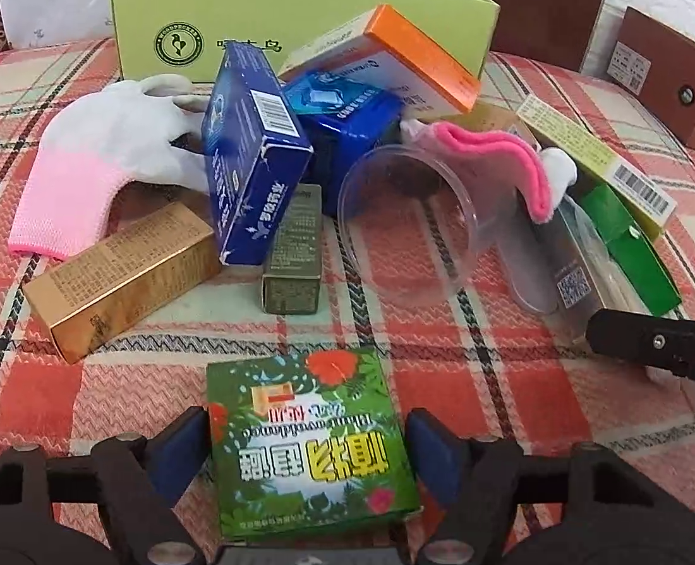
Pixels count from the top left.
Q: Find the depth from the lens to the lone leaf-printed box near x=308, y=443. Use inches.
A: It's 5.1 inches away.
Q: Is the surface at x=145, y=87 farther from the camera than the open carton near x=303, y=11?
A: no
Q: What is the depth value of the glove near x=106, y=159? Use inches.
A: Roughly 7.7 inches from the viewpoint.
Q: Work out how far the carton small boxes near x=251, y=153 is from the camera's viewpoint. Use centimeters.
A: 15.3 centimeters or so.
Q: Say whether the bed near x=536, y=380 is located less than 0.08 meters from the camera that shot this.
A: no
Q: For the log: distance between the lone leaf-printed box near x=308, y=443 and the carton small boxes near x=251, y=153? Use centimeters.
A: 9.6 centimeters
